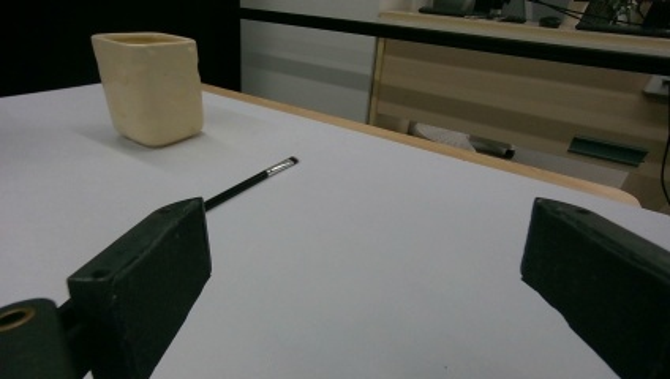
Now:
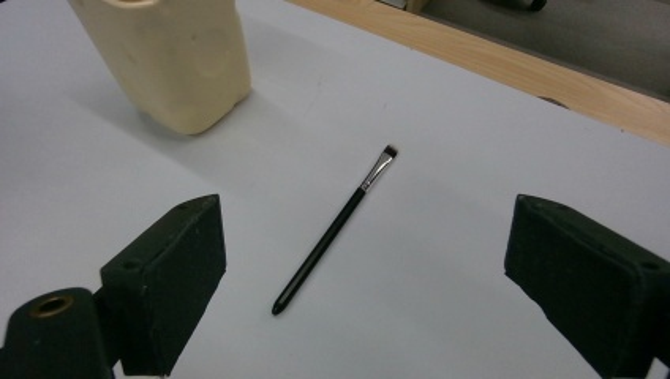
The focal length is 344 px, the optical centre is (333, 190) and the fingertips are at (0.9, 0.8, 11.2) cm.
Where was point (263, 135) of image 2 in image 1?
[204, 150]
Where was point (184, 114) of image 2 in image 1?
[150, 125]
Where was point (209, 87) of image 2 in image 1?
[171, 111]
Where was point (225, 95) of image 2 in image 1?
[182, 123]
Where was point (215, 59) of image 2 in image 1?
[178, 94]
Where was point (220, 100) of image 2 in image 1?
[178, 125]
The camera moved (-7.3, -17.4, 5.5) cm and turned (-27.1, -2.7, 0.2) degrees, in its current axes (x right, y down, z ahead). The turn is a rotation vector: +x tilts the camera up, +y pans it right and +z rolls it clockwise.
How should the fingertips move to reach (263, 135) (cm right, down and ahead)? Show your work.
Match in image 1: (204, 150)
Lens distortion: small
With the camera's turn undone = (204, 150) rotated by (27.1, 2.7, -0.2) degrees = (199, -36)
Shift in y = -36 − 135 = -171 px
Pixels from centre = -36 − 190 = -226 px
Depth = (focal length × move down − pixels from centre × move ahead) / shift = (344 × (-17.4) − (-226) × 5.5) / (-171) = (-5985.6 − (-1243)) / (-171) = -4742.6 / (-171) = 27.7 cm
Right of the camera = (x − centre x) × depth / focal length = (263 − 333) × 27.7 / 344 = -5.6 cm
Down from the camera = (y − centre y) × depth / focal length = (135 − 190) × 27.7 / 344 = -4.4 cm
From the fingertips = (right, down, depth) − fingertips = (-5.6, -4.4, 27.7) − (0.9, 0.8, 11.2) = (-6.5, -5.2, 16.5) cm
If I closed now, would that point be between the fingertips? no
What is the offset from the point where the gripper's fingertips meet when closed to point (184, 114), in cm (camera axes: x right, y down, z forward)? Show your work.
Match in image 1: (150, 125)
Lens distortion: small
With the camera's turn undone = (150, 125) rotated by (27.1, 2.7, -0.2) degrees = (130, -71)
Shift in y = -71 − 114 = -185 px
Pixels from centre = -71 − 190 = -261 px
Depth = (focal length × move down − pixels from centre × move ahead) / shift = (344 × (-17.4) − (-261) × 5.5) / (-185) = (-5985.6 − (-1435.5)) / (-185) = -4550.1 / (-185) = 24.6 cm
Right of the camera ≈ -10.8 cm
Down from the camera ≈ -5.5 cm
From the fingertips = (right, down, depth) − fingertips = (-10.8, -5.5, 24.6) − (0.9, 0.8, 11.2) = (-11.7, -6.3, 13.4) cm
If I closed now, would that point be between the fingertips? no
